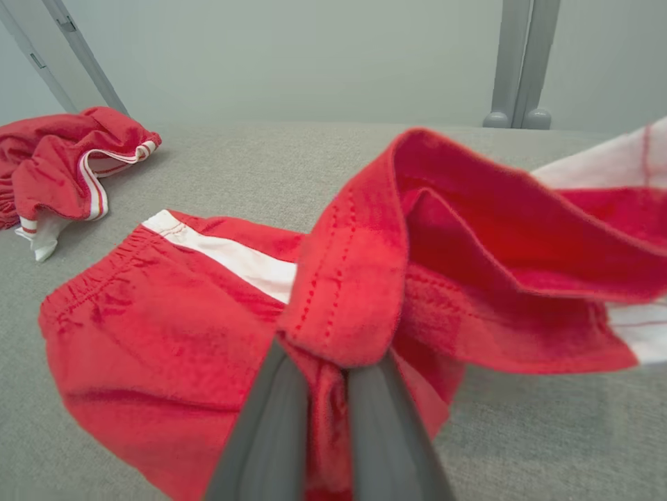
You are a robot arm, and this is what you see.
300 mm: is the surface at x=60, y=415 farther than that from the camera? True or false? false
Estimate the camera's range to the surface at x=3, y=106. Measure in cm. ~61.9 cm
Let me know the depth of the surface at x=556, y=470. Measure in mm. ~128 mm
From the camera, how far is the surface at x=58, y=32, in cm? ~68.4 cm
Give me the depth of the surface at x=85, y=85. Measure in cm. ~75.2 cm
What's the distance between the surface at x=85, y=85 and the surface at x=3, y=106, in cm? ~18.3 cm
